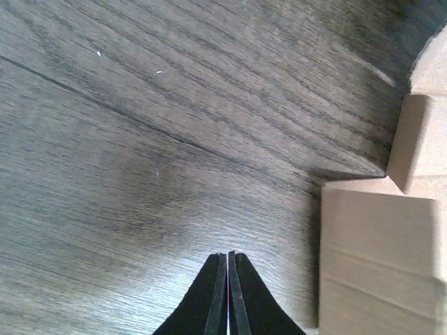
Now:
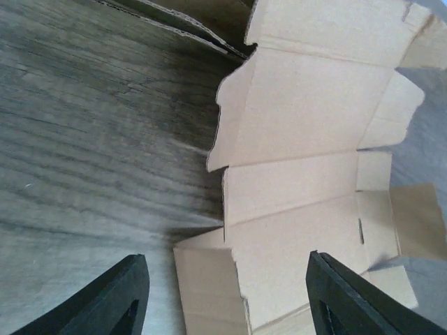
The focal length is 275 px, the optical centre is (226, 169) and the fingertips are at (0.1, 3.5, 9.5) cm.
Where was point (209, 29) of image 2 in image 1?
out of view
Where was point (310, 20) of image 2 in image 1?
out of view
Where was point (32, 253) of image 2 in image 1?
[155, 163]
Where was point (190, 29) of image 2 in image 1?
out of view
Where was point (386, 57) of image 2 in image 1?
out of view
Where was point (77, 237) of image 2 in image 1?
[207, 154]
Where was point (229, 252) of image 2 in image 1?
[431, 204]
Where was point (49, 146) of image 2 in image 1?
[188, 23]
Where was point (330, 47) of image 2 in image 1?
out of view
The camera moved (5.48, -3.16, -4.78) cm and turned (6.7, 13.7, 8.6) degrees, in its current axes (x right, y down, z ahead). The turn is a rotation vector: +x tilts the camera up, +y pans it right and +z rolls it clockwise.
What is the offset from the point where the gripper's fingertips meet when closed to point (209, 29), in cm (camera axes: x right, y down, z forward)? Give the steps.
In image 1: out of view, so can't triangulate
Depth by eye ≈ 20.6 cm
Right of the camera = (x - centre x) × depth / focal length = (209 - 226) × 20.6 / 275 = -1.3 cm
Down from the camera = (y - centre y) × depth / focal length = (29 - 169) × 20.6 / 275 = -10.5 cm
From the fingertips = (right, down, depth) - fingertips = (-1.3, -10.5, 20.6) - (0.1, 3.5, 9.5) = (-1.4, -14.0, 11.1) cm
If I closed now, would that point be between the fingertips? no
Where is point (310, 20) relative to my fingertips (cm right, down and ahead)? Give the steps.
In image 1: out of view, so can't triangulate
Depth by eye ≈ 17.8 cm
Right of the camera ≈ 5.5 cm
Down from the camera ≈ -9.8 cm
From the fingertips = (right, down, depth) - fingertips = (5.5, -9.8, 17.8) - (0.1, 3.5, 9.5) = (5.4, -13.3, 8.3) cm
If I closed now, would that point be between the fingertips? no
